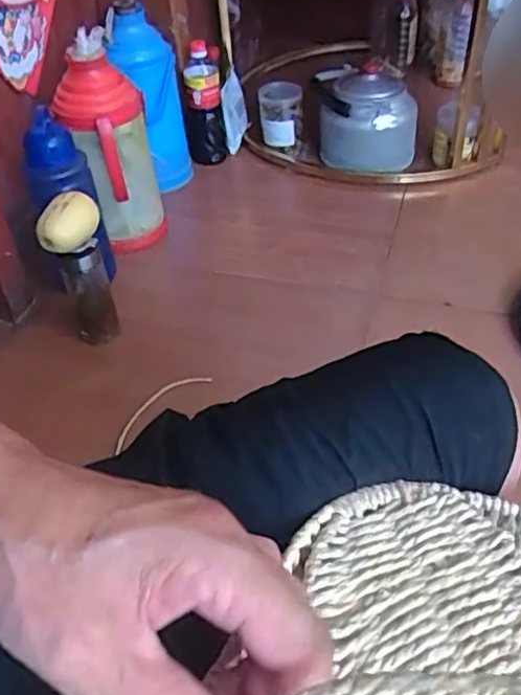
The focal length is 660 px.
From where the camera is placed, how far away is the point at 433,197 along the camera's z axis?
1.374 meters

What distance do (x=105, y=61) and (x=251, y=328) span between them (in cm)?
50.1

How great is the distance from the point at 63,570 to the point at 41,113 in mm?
925

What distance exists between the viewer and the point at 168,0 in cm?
120.3

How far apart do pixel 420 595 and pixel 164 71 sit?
1.174 meters

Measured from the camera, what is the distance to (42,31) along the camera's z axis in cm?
113.6

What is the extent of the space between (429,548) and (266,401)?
0.120 metres

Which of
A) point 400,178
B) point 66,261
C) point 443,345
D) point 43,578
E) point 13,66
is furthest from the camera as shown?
point 400,178

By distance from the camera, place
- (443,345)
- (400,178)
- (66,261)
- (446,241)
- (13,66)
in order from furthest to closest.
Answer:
(400,178), (446,241), (13,66), (66,261), (443,345)

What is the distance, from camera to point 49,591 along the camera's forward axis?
0.221 m

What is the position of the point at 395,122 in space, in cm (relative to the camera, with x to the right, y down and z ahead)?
(28.3, -47.0, 134.9)

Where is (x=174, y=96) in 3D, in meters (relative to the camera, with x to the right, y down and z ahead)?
(-0.171, -0.496, 1.286)

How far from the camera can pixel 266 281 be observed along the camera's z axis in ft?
3.940

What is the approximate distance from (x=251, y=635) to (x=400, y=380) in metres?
0.173

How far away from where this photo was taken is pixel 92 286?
1.022m

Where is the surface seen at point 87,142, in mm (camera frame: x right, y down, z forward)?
(-289, -343, 1097)

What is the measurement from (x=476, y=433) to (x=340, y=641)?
129mm

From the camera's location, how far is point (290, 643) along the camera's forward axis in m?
0.229

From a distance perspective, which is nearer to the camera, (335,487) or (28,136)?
(335,487)

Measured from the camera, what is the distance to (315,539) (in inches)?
13.08

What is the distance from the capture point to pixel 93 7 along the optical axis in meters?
1.178

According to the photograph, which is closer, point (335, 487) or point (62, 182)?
point (335, 487)

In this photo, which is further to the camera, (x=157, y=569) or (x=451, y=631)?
(x=451, y=631)
